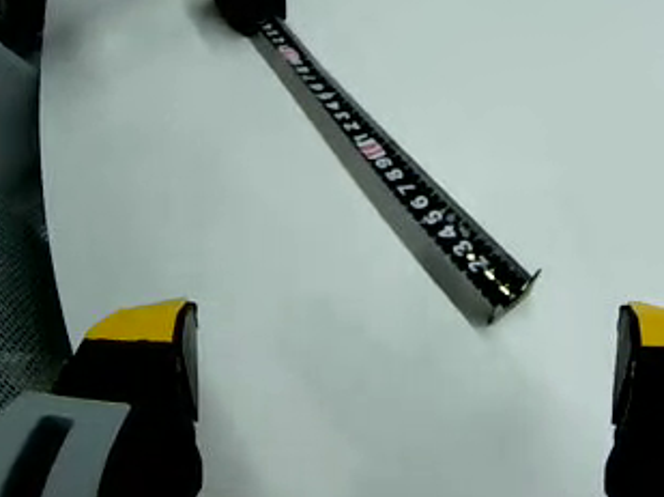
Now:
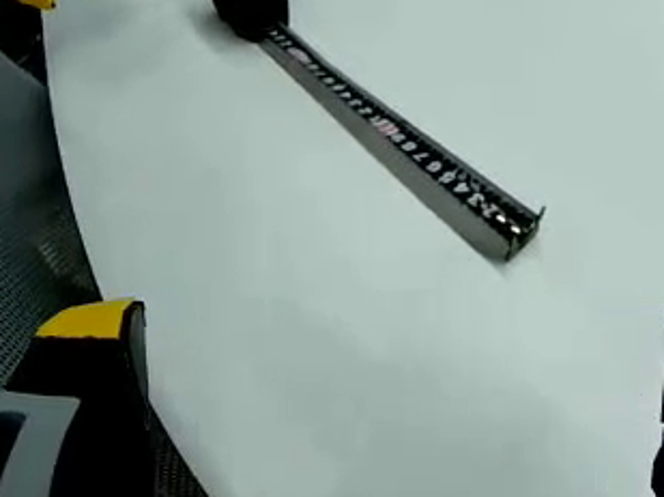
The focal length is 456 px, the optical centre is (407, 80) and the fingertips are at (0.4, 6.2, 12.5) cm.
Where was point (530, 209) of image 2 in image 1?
[523, 269]
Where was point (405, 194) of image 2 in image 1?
[384, 226]
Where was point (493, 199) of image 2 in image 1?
[482, 250]
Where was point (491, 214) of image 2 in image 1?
[478, 268]
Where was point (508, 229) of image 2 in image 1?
[496, 288]
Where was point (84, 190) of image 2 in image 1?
[57, 192]
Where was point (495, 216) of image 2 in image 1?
[483, 271]
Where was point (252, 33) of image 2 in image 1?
[245, 26]
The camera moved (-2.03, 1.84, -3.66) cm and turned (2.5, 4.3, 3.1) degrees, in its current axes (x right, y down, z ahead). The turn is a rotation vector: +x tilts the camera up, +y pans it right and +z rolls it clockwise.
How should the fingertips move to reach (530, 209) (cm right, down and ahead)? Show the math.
Match in image 1: (523, 269)
Lens distortion: noticeable, but triangulation still works here
With the camera's turn undone = (523, 269) rotated by (-2.5, -4.3, -3.1) degrees = (500, 284)
Disparity in y = 284 − 209 = 75 px
Pixels from centre = 284 − 80 = 204 px
Depth = (focal length × move down − pixels from centre × move ahead) ÷ disparity = (456 × 1.84 − 204 × (-3.66)) ÷ 75 = (839.04 − (-746.64)) ÷ 75 = 1585.68 ÷ 75 = 21.1 cm
Right of the camera ≈ 6.0 cm
Down from the camera ≈ 6.3 cm
From the fingertips = (right, down, depth) − fingertips = (6.0, 6.3, 21.1) − (0.4, 6.2, 12.5) = (5.6, 0.1, 8.6) cm
Between the fingers? no
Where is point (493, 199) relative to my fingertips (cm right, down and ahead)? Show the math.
Match in image 1: (482, 250)
Lens distortion: small
With the camera's turn undone = (482, 250) rotated by (-2.5, -4.3, -3.1) degrees = (458, 268)
Disparity in y = 268 − 199 = 69 px
Pixels from centre = 268 − 80 = 188 px
Depth = (focal length × move down − pixels from centre × move ahead) ÷ disparity = (456 × 1.84 − 188 × (-3.66)) ÷ 69 = (839.04 − (-688.08)) ÷ 69 = 1527.12 ÷ 69 = 22.1 cm
Right of the camera ≈ 4.3 cm
Down from the camera ≈ 6.0 cm
From the fingertips = (right, down, depth) − fingertips = (4.3, 6.0, 22.1) − (0.4, 6.2, 12.5) = (3.9, -0.2, 9.6) cm
Between the fingers? no
